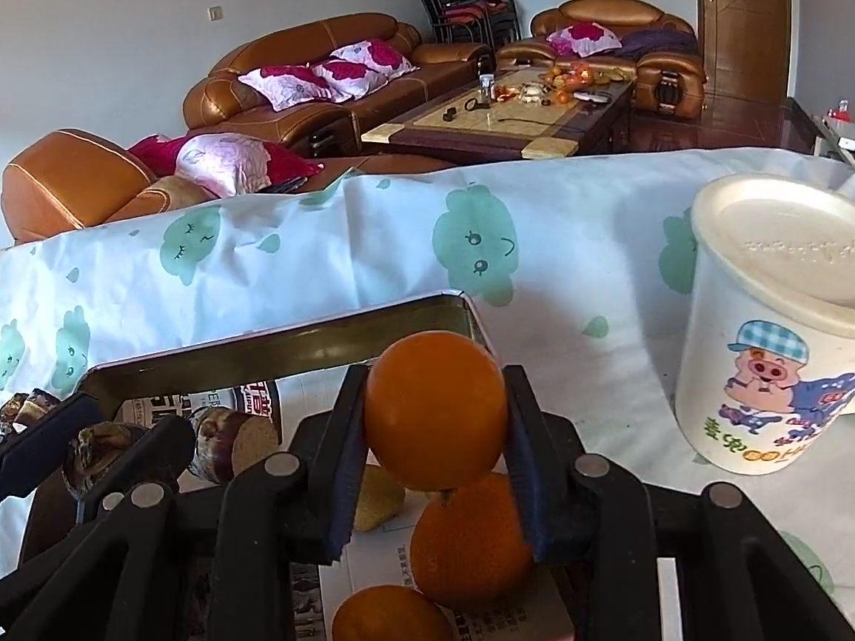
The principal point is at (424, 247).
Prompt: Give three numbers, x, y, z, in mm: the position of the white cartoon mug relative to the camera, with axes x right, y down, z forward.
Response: (105, 10, 93)

